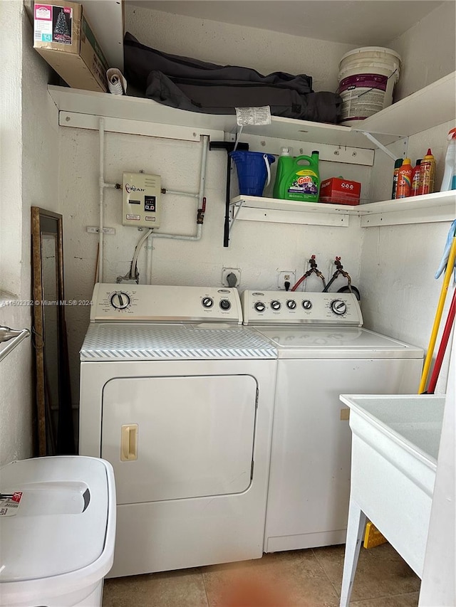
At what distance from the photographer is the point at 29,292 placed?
1609mm

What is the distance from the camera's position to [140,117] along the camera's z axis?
2.11 m

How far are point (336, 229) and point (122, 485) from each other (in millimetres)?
1800

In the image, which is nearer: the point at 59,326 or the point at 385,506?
the point at 385,506

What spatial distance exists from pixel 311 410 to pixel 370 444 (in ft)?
1.61

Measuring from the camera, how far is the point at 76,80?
5.68 ft

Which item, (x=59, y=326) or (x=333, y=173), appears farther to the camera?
(x=333, y=173)

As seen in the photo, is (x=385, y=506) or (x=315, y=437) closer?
(x=385, y=506)

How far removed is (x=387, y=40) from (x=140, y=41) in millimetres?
1368

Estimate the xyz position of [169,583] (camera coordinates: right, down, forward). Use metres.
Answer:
(-0.24, 1.17, 1.76)

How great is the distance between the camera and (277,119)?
2.04 metres

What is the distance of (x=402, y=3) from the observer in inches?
79.6

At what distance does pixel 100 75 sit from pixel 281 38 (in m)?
1.14

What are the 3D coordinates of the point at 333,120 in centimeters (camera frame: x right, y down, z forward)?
(54, -94, 217)

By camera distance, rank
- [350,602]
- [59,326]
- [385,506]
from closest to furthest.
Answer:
[385,506] < [350,602] < [59,326]

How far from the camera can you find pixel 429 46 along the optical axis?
2.09 metres

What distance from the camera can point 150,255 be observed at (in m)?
2.29

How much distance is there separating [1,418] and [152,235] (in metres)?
1.25

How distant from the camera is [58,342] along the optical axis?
2.03 meters

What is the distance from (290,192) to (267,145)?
0.36 meters

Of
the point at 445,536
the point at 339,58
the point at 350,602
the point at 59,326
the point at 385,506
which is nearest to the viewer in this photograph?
the point at 445,536

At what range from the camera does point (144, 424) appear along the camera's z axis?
1646 mm

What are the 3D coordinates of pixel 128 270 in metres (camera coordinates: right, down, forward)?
(-0.54, -0.18, 2.27)
